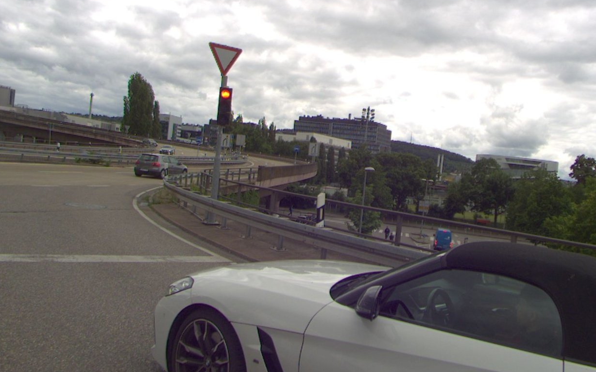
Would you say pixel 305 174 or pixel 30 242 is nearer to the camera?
pixel 30 242

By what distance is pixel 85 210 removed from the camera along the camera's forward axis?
41.9 ft

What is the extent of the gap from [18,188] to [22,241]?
980 cm

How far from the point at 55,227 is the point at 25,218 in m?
1.21

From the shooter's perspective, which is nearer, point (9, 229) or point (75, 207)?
point (9, 229)

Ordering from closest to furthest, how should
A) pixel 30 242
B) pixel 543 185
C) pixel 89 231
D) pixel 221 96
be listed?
pixel 30 242 → pixel 89 231 → pixel 221 96 → pixel 543 185

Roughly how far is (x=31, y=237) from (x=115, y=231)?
1.78 m

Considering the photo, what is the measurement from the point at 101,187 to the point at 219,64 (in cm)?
1121

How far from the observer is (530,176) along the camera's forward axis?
58.6 m

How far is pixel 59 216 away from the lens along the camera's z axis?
11303mm

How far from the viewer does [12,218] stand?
10.2m

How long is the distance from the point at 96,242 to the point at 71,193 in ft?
30.8

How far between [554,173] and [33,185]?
4918 centimetres

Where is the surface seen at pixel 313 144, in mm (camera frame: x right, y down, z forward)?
(2104, -5094, 60697)

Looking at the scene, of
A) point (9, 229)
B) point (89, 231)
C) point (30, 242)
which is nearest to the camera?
point (30, 242)

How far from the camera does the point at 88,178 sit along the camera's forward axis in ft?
82.4

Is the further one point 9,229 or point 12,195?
point 12,195

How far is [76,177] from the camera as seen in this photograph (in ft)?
82.0

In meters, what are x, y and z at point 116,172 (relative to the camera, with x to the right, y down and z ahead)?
(-11.28, -0.80, 31.73)

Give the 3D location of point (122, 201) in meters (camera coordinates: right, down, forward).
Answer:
(-5.72, 0.49, 16.61)

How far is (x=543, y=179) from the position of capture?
56550 mm

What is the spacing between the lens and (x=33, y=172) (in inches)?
972

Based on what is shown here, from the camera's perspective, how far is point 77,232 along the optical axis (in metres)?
9.53
